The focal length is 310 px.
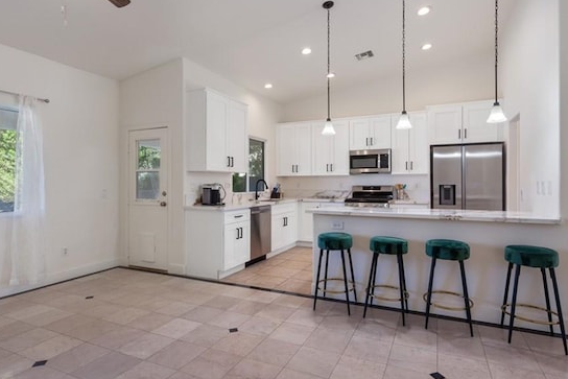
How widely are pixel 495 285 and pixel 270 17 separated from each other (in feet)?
12.3

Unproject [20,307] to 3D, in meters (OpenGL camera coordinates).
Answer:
(-2.78, -1.24, -3.35)

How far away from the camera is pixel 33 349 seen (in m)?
2.55

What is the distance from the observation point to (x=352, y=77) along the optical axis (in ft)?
19.0

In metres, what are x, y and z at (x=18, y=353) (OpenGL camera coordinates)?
(-2.08, -1.28, -2.49)

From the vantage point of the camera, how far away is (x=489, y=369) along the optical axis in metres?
2.11

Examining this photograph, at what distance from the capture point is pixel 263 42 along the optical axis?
424 cm

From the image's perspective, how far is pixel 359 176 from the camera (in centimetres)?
614

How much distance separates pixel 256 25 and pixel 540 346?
431 cm

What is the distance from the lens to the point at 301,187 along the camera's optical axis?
22.1 ft

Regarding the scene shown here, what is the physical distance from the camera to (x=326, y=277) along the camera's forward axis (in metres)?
3.31

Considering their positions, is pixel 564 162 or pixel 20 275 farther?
pixel 20 275

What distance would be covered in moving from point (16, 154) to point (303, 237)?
4515mm

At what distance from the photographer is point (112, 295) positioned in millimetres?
3670

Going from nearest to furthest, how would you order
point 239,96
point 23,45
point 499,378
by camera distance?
point 499,378
point 23,45
point 239,96

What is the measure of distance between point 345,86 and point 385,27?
2.09 meters

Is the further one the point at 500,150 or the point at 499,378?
the point at 500,150

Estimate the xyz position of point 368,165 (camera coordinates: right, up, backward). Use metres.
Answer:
(1.60, 0.46, -5.71)

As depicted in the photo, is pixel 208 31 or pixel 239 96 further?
pixel 239 96

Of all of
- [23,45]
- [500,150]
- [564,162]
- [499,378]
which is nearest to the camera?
[499,378]

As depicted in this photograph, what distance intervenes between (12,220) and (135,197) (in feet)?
4.71

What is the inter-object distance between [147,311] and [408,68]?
18.5 ft

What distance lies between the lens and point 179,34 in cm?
378
